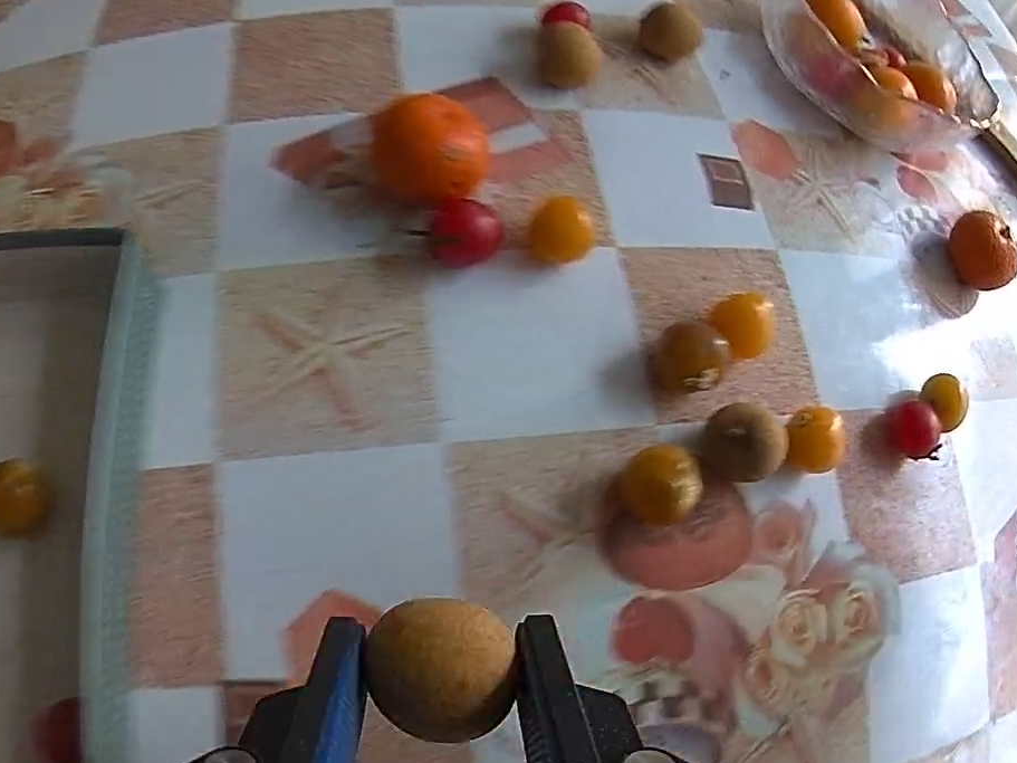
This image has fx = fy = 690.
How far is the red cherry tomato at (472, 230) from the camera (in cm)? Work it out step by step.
Actual span ≈ 2.3 cm
Edge pixels: (428, 241), (502, 223)
Span in pixels = √((502 - 428)² + (241 - 223)²) = 76 px
Distance from the camera = focal length × actual span / span in pixels = 690 × 2.3 / 76 = 20.9 cm
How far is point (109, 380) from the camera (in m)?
0.160
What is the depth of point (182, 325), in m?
0.202
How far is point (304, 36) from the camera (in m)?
0.236
